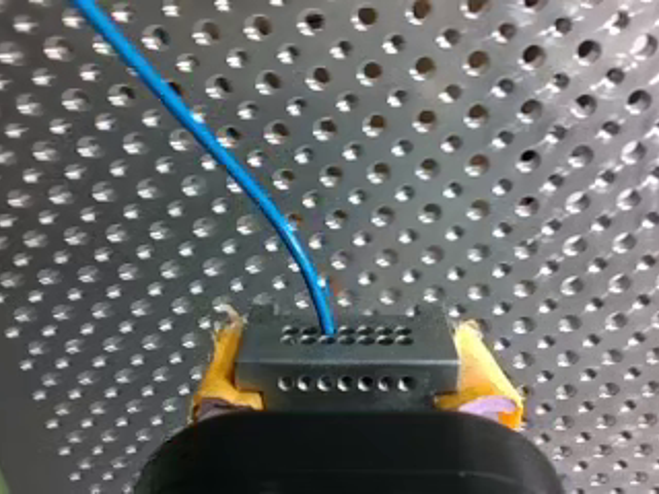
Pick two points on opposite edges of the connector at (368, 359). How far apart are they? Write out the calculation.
Actual size ≈ 4.3 cm
Edges: (235, 359), (458, 359)
Apparent size = 458 - 235 = 223 px
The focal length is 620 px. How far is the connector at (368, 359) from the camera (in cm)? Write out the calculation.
Depth = focal length · actual size / apparent size = 620 · 4.3 / 223 = 12.0 cm
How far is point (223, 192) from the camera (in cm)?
26.8
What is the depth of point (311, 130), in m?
0.251
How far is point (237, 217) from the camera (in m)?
0.273
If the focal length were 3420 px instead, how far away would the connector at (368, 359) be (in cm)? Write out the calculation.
Depth = focal length · actual size / apparent size = 3420 · 4.3 / 223 = 65.9 cm
